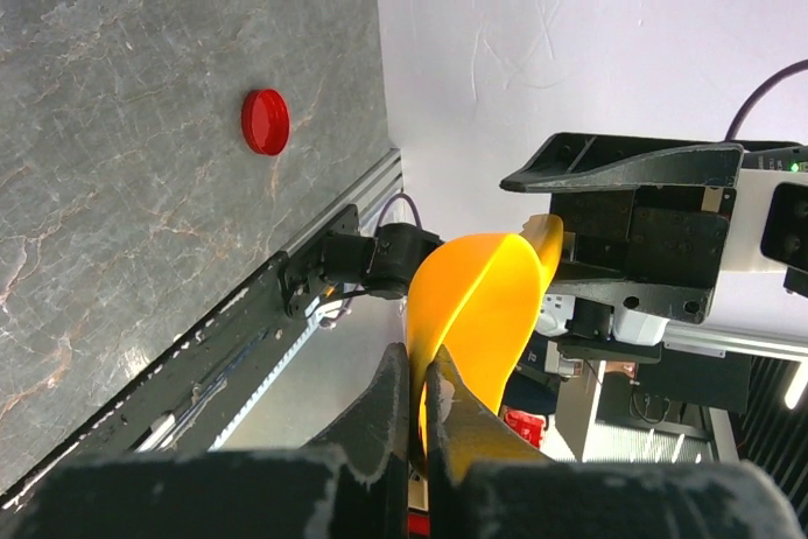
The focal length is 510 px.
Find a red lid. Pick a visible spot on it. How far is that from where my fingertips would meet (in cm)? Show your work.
Where the fingertips would meet: at (418, 344), depth ~ 14.9 cm
Red lid: at (264, 107), depth ~ 49.1 cm
Forward = object depth - fingertip depth = 49.1 - 14.9 = 34.2 cm
Right of the fingertips ~ -15.6 cm
Down from the fingertips ~ -18.8 cm
Total distance = sqrt(forward**2 + right**2 + down**2) = sqrt(34.2**2 + (-15.6)**2 + (-18.8)**2) = 42.0 cm
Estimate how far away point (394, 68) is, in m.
0.801
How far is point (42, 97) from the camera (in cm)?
29.8
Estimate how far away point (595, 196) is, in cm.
30.2
